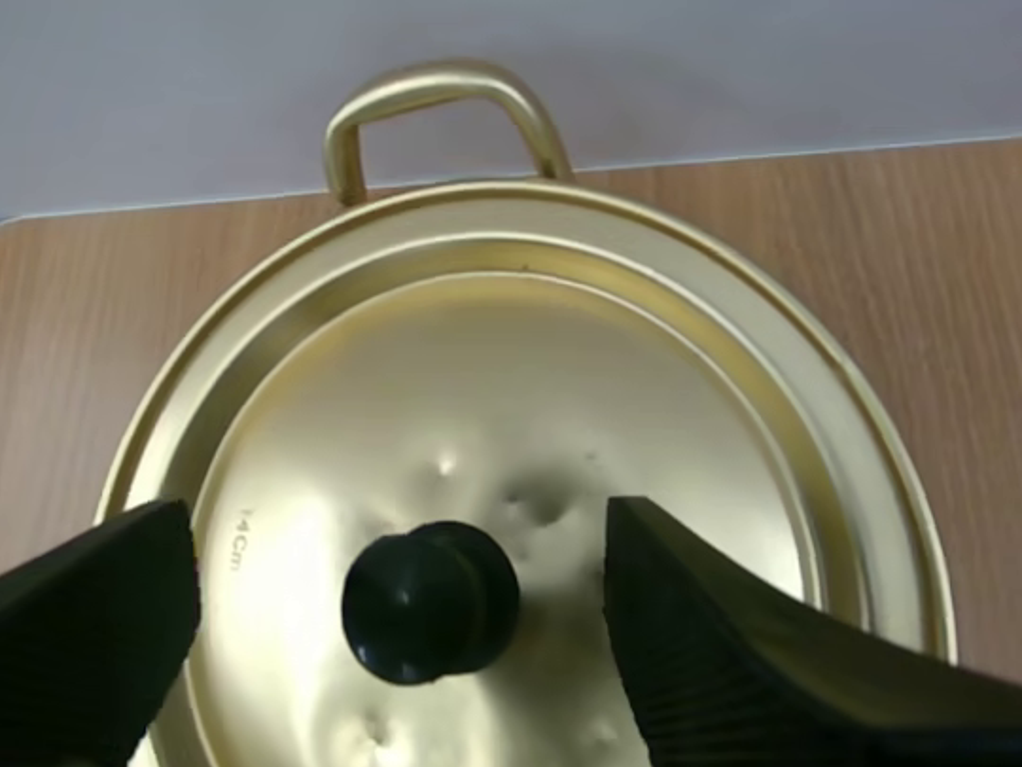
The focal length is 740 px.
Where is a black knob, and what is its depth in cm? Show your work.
Location: (426, 603)
Edge pixels: (413, 531), (446, 675)
Span in the image = √((446 − 413)² + (675 − 531)²) = 148 px
Physical span ≈ 2.3 cm
Distance = focal length × physical span / span in the image = 740 × 2.3 / 148 = 11.5 cm
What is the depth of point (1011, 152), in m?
0.206
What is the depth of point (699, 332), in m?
0.146
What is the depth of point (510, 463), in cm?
14.9
